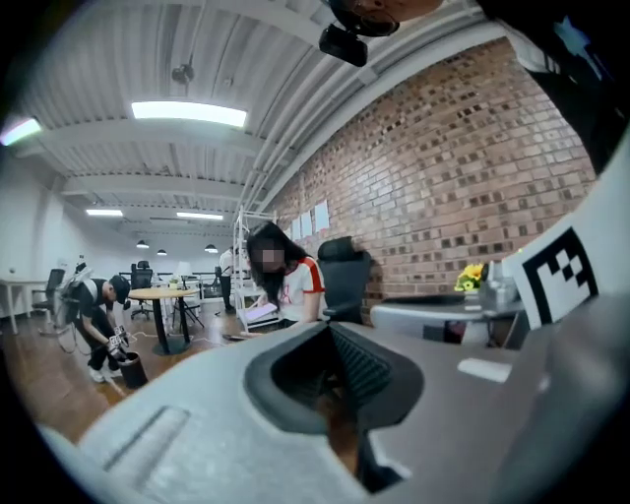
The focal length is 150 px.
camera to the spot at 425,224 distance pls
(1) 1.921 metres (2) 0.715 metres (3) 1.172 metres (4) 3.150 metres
(2) 0.715 metres

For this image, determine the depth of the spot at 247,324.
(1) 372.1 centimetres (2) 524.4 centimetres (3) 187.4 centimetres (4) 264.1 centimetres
(3) 187.4 centimetres

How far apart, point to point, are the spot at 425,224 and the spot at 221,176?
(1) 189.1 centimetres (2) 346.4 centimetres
(2) 346.4 centimetres

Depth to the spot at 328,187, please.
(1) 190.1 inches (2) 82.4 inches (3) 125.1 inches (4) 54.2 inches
(4) 54.2 inches

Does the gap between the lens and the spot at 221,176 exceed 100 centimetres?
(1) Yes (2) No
(1) Yes

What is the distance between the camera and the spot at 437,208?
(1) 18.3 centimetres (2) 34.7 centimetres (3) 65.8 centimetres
(3) 65.8 centimetres

